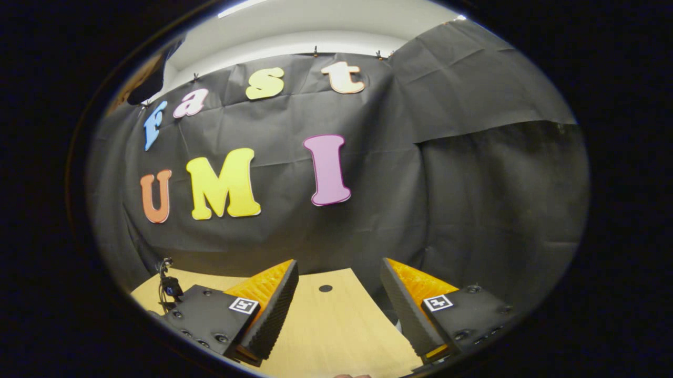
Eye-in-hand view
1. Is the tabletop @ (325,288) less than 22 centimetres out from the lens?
Nope
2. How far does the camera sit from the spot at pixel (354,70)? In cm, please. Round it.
66 centimetres
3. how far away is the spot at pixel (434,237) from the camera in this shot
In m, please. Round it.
0.69 metres
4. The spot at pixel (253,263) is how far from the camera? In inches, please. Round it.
24 inches
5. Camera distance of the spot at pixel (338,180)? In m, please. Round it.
0.65 metres
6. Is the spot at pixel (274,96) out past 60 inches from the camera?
Nope
